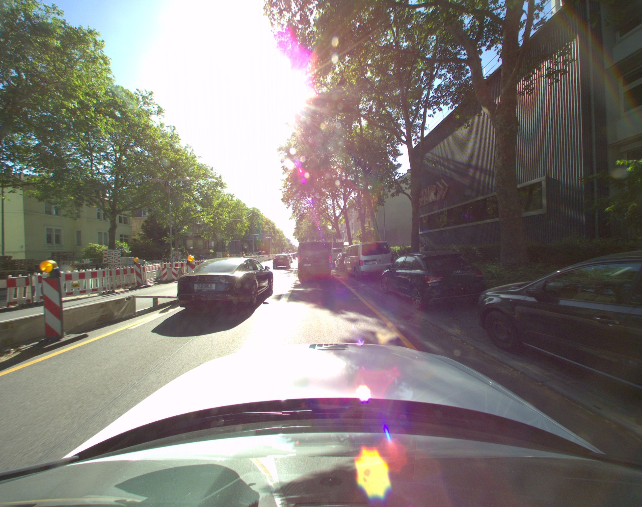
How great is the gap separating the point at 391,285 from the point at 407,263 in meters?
1.18

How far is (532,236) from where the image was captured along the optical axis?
13562 mm

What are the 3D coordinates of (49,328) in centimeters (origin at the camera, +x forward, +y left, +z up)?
(447, 514, -140)

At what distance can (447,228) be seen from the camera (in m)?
21.1

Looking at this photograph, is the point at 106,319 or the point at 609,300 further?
the point at 106,319

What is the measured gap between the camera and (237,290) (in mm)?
5959

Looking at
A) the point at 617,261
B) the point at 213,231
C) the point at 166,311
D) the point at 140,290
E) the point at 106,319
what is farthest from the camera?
the point at 213,231

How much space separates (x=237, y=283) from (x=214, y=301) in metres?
0.67

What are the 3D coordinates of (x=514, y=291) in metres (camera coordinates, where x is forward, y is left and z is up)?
(3.35, -2.64, -0.55)

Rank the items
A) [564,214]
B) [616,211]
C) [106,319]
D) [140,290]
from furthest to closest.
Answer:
[564,214], [140,290], [616,211], [106,319]

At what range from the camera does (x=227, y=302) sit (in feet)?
19.4

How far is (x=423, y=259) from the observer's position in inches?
243

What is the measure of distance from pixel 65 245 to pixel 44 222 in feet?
11.5

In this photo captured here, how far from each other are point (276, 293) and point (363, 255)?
4.86 m

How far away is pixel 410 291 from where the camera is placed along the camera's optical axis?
6.55 m

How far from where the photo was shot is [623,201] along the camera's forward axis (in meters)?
7.69

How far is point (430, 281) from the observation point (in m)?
5.70

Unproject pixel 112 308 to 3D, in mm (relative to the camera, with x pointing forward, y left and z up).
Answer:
(5625, 4988, -1299)

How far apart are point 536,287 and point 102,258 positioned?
4016cm

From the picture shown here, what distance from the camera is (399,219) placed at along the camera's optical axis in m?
46.3

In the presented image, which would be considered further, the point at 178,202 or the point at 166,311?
the point at 178,202

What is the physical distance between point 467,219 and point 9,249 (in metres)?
45.9

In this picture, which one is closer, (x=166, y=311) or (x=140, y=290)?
(x=166, y=311)
